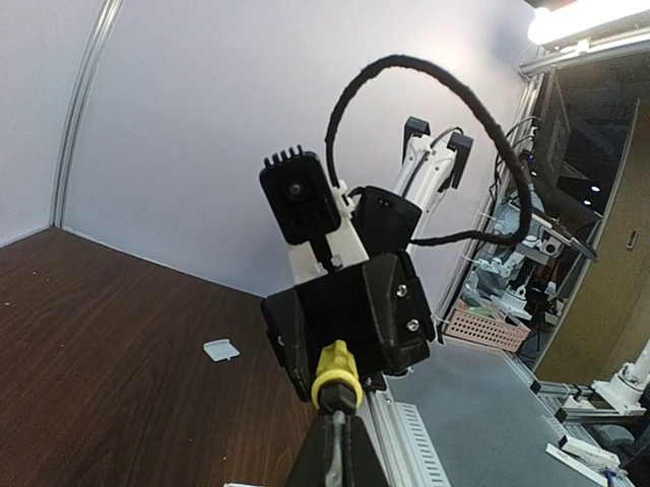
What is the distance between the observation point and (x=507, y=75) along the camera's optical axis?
695mm

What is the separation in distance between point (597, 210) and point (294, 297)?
4.889 metres

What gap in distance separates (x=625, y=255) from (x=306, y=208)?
3.008 m

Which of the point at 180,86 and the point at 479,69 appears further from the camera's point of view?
the point at 479,69

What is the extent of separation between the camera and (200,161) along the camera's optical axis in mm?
693

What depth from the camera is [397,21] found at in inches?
25.38

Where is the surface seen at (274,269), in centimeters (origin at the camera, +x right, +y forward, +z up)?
(-13.4, 77.1, -3.6)

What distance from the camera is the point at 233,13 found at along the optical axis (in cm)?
60.8

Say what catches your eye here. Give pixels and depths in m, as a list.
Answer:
- handle [336, 376]: 0.117 m

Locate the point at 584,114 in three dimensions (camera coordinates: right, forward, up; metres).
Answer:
(3.293, 3.420, 1.834)

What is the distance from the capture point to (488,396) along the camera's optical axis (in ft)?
2.023

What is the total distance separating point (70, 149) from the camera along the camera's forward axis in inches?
25.09

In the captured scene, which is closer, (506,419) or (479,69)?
(506,419)

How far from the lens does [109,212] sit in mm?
697

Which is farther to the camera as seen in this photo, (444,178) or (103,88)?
(103,88)

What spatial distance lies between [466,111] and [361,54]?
0.902ft

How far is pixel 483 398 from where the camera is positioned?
60.1 centimetres

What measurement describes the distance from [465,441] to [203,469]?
0.387 m
